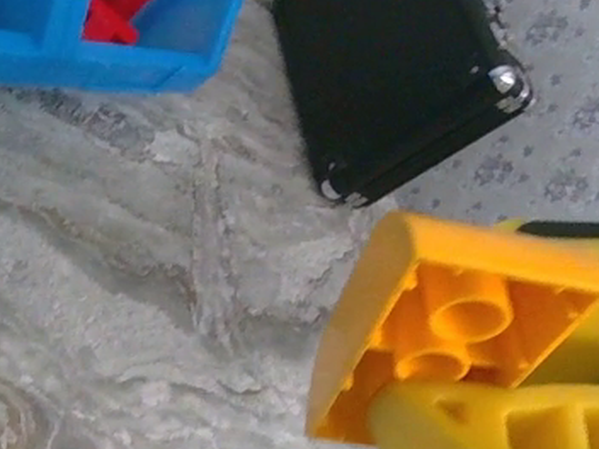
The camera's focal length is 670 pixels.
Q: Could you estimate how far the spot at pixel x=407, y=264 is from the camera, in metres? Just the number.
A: 0.097
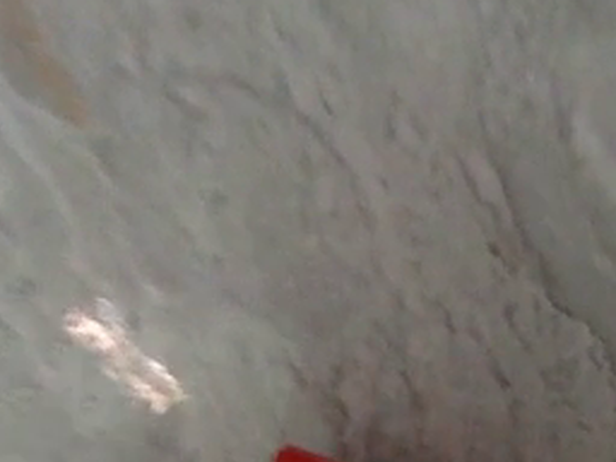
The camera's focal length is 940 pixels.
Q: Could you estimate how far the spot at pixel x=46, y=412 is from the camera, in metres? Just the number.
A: 0.117
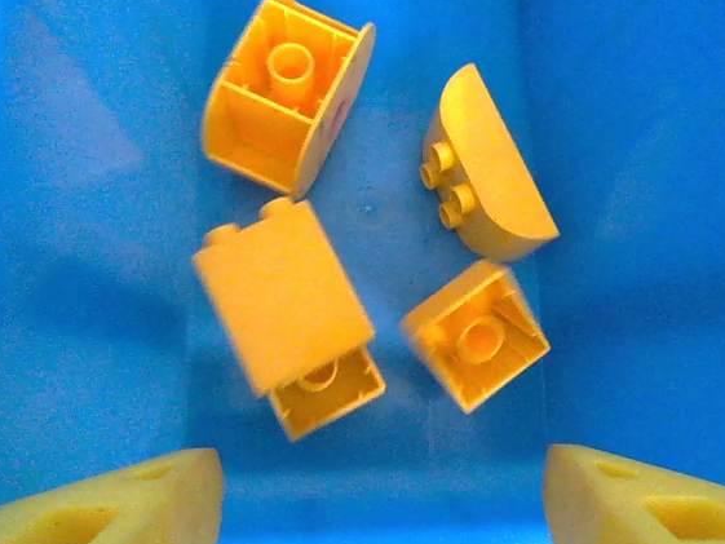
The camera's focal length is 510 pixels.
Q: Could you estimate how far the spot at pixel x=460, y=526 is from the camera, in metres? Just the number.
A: 0.119
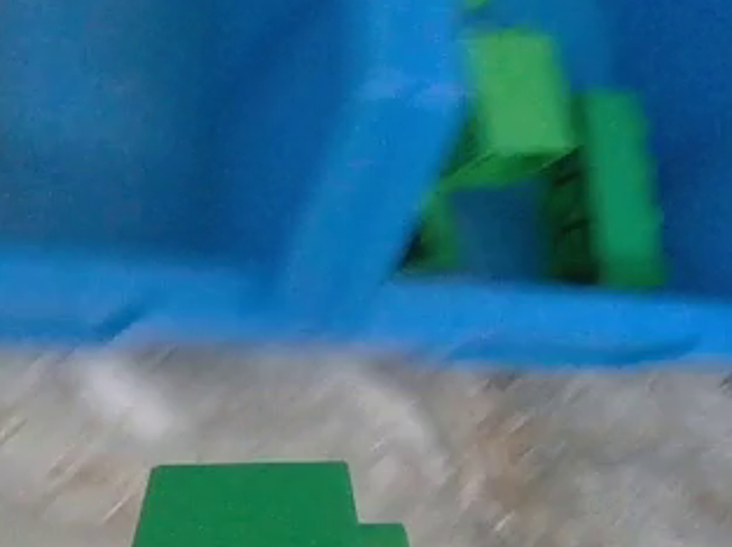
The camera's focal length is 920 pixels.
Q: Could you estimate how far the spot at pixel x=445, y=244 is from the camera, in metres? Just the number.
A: 0.268
